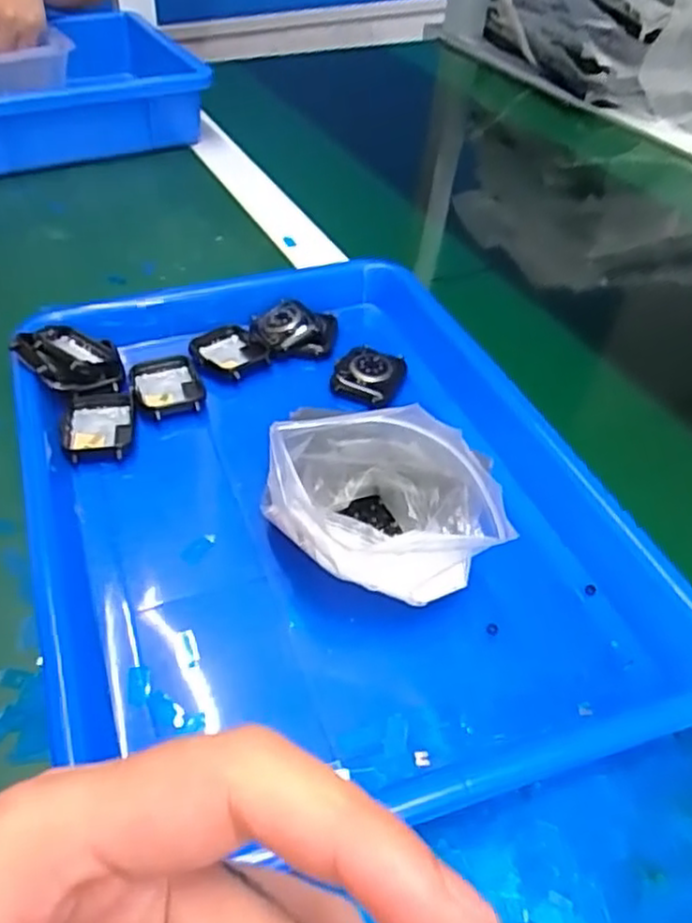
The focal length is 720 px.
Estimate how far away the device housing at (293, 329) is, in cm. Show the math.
Endpoints: (248, 327), (337, 327)
True size ≈ 5.4 cm
Size in the image = 337 - 248 = 89 px
Distance = focal length × true size / size in the image = 720 × 5.4 / 89 = 43.7 cm
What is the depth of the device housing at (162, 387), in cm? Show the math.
Endpoints: (133, 396), (199, 379)
True size ≈ 3.9 cm
Size in the image = √((199 - 133)² + (396 - 379)²) = 68 px
Distance = focal length × true size / size in the image = 720 × 3.9 / 68 = 41.3 cm
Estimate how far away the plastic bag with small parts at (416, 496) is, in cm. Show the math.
Endpoints: (261, 506), (504, 506)
True size ≈ 10.3 cm
Size in the image = 504 - 261 = 243 px
Distance = focal length × true size / size in the image = 720 × 10.3 / 243 = 30.5 cm
